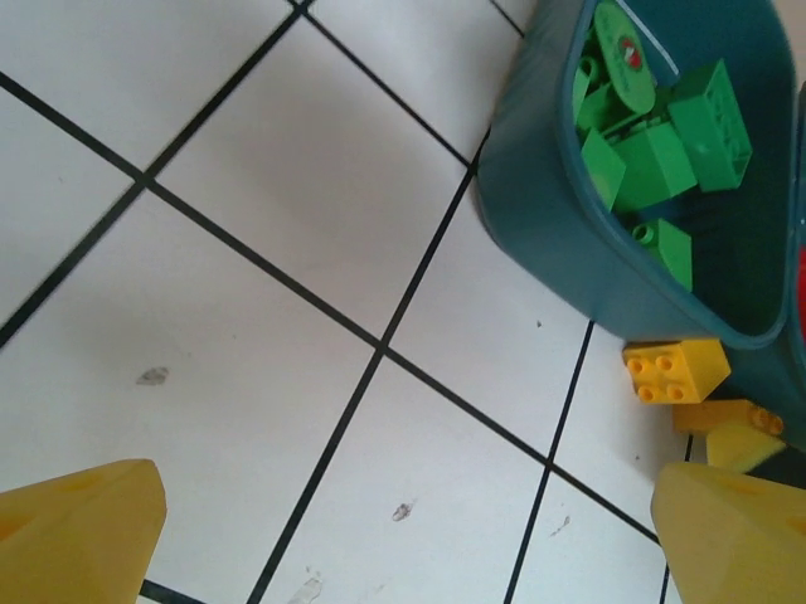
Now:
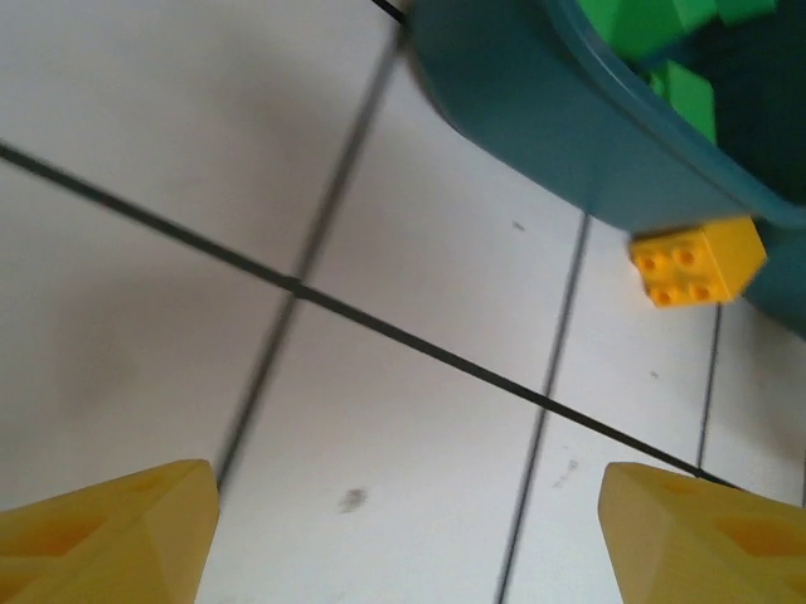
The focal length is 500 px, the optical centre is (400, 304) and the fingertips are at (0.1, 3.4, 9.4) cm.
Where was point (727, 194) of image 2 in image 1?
[692, 320]
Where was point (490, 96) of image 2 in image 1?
[528, 230]
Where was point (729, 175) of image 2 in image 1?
[693, 307]
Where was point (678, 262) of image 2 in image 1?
[659, 367]
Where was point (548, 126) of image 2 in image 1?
[568, 257]
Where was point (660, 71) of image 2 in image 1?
[653, 223]
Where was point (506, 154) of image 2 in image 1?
[535, 270]
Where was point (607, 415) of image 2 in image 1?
[597, 485]
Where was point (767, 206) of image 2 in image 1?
[722, 333]
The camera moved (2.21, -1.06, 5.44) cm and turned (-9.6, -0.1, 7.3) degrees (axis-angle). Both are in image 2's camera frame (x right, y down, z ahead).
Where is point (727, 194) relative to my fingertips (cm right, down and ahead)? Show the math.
In image 1: (692, 320)
Lens distortion: small
Without the rotation = (692, 320) rotated by (9.6, 0.1, -7.3) degrees = (692, 198)
Shift in x = 692 - 727 = -35 px
Pixels from centre = 692 - 400 = 292 px
Depth = (focal length · move right - pixels from centre · move ahead) / shift = (500 · 2.21 - 292 · 5.44) / (-35) = (1105 - 1588.48) / (-35) = -483.48 / (-35) = 13.8 cm
Right of the camera = (x - centre x) · depth / focal length = (727 - 400) · 13.8 / 500 = 9.0 cm
Down from the camera = (y - centre y) · depth / focal length = (194 - 304) · 13.8 / 500 = -3.0 cm
From the fingertips = (right, down, depth) - fingertips = (9.0, -3.0, 13.8) - (0.1, 3.4, 9.4) = (8.9, -6.4, 4.4) cm
Between the fingers? no
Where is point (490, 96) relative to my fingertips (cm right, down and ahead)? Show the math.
In image 1: (528, 230)
Lens distortion: small
Without the rotation = (528, 230) rotated by (9.6, 0.1, -7.3) degrees = (518, 125)
Shift in y = 125 - 96 = 29 px
Pixels from centre = 125 - 304 = -179 px
Depth = (focal length · move down - pixels from centre · move ahead) / shift = (500 · (-1.06) - (-179) · 5.44) / 29 = (-530 - (-973.76)) / 29 = 443.76 / 29 = 15.3 cm
Right of the camera = (x - centre x) · depth / focal length = (490 - 400) · 15.3 / 500 = 2.8 cm
Down from the camera = (y - centre y) · depth / focal length = (96 - 304) · 15.3 / 500 = -6.4 cm
From the fingertips = (right, down, depth) - fingertips = (2.8, -6.4, 15.3) - (0.1, 3.4, 9.4) = (2.7, -9.8, 5.9) cm
Between the fingers? no
